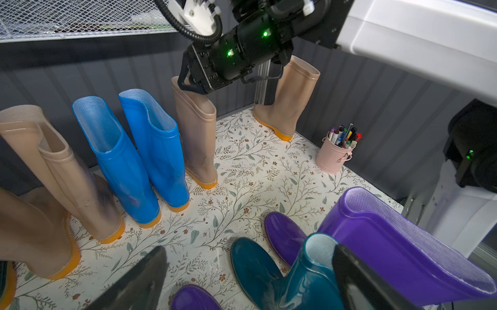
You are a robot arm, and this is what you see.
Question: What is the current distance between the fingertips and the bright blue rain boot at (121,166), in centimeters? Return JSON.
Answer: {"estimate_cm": 27.0}

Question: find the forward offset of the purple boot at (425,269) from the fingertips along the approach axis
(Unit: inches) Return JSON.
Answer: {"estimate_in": 2.3}

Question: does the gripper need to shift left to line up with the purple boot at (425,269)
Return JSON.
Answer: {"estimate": false}

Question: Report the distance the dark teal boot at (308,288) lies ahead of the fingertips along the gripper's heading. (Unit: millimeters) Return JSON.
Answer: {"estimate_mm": 44}

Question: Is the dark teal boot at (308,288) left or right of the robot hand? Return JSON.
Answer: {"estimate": "right"}

